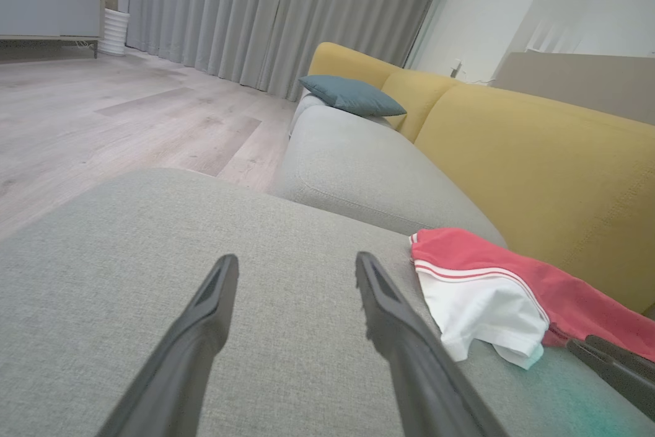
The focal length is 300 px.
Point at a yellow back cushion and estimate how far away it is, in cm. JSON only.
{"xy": [571, 172], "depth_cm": 65.1}
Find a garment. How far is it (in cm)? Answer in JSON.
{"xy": [500, 295], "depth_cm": 28.2}
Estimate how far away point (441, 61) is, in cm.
228.3
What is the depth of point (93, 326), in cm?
20.2
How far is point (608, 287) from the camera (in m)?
0.623
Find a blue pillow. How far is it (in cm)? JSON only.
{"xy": [346, 93], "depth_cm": 157.5}
